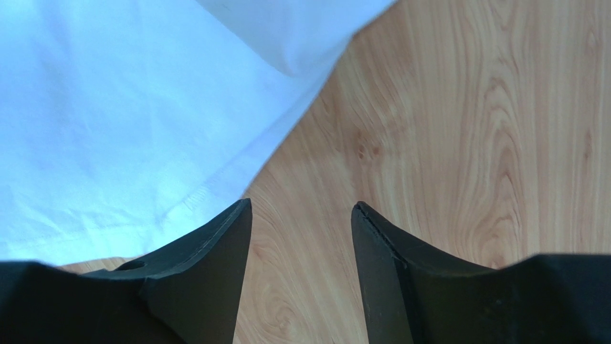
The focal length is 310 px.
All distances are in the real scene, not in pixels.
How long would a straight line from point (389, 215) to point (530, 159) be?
Point (530, 159) lies at a distance from point (389, 215) of about 0.118 m.
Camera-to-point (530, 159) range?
In camera coordinates, point (530, 159) has a depth of 0.237 m.
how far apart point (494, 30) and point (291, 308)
A string stretched from point (494, 30) to point (291, 308) would measure 0.256 m.
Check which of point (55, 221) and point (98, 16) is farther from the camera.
When point (55, 221) and point (98, 16) are compared by camera distance, the farther is point (55, 221).
